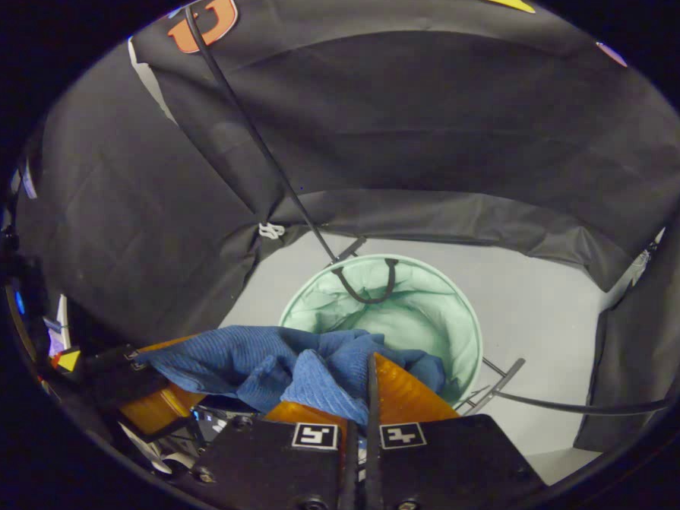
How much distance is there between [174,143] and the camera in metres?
0.617

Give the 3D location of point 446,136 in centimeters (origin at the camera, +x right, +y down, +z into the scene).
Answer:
(26.1, -34.6, 50.6)

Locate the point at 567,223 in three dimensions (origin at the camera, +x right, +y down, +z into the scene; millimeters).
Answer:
(853, -151, 611)

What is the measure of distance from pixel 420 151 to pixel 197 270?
1023mm

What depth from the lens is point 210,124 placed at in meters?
0.635

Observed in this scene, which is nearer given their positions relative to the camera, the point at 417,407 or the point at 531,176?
the point at 417,407

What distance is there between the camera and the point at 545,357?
0.544m

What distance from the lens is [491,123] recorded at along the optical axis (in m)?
0.415

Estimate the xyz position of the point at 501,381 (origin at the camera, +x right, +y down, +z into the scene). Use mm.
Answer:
(519, 471, 558)

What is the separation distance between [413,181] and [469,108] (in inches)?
13.25

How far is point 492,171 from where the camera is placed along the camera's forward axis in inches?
22.31

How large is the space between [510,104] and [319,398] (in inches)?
25.81

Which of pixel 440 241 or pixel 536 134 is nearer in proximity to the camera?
pixel 536 134

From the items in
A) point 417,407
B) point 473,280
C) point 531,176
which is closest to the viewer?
point 417,407

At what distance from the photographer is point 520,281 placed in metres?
0.747

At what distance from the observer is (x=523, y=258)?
2.580 feet

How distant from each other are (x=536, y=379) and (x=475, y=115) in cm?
92.9

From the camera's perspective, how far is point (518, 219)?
72.1 cm

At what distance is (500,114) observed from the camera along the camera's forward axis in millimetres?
381

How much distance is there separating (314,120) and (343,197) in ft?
1.166

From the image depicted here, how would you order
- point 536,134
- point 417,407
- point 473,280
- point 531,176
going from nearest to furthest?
1. point 417,407
2. point 536,134
3. point 531,176
4. point 473,280

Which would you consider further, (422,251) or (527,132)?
(422,251)

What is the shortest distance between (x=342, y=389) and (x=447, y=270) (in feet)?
2.830
